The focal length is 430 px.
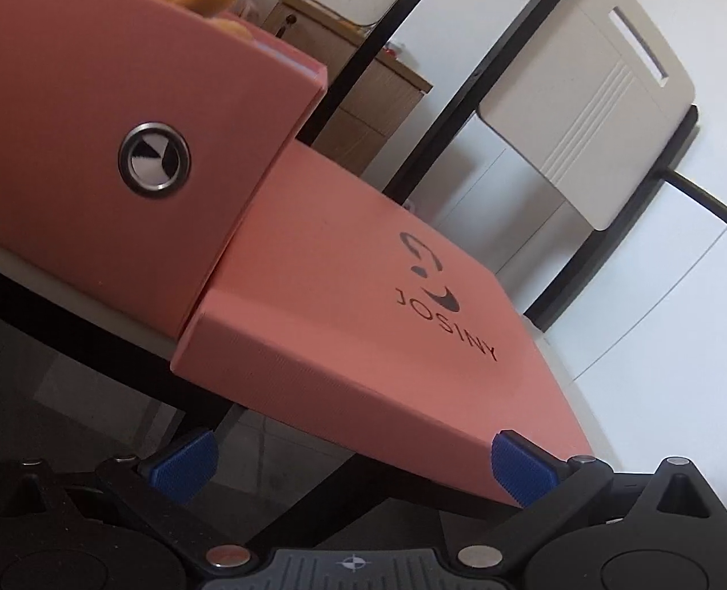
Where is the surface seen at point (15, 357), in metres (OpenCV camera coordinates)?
(-0.710, 0.110, 0.653)

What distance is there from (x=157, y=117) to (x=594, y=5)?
0.594 m

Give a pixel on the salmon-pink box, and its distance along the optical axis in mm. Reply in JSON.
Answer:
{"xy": [72, 136], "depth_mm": 111}

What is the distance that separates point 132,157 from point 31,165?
4.3 centimetres

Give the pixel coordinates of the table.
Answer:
(72, 302)

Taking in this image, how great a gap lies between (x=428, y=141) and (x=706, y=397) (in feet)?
1.498

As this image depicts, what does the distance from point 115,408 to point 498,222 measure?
3.021ft

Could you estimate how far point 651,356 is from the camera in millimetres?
462

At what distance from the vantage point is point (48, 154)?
11.2cm

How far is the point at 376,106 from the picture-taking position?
899 mm

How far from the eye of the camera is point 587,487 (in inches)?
3.06

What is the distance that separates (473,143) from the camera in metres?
1.222

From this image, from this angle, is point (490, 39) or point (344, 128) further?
point (490, 39)

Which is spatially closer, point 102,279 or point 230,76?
point 230,76

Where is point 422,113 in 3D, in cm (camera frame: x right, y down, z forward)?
(19.2, -59.7, 130.4)

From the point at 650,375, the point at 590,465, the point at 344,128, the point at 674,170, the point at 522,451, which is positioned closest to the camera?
the point at 590,465

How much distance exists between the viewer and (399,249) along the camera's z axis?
0.340 meters

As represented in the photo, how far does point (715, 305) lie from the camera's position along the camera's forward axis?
1.334 feet

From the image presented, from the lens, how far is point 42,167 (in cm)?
11.4
